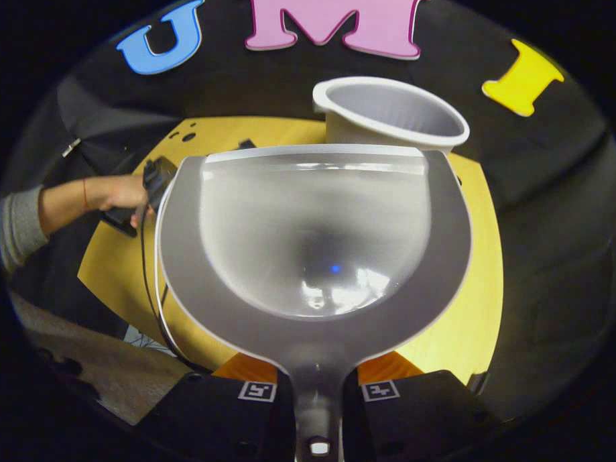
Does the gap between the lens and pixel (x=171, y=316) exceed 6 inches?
Yep.
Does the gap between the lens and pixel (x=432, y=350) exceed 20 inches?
Nope.
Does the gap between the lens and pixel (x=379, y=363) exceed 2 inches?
Yep.
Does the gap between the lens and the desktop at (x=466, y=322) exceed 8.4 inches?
Yep.
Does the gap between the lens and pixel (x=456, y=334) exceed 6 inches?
Yep.
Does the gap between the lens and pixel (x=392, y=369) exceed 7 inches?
Nope.
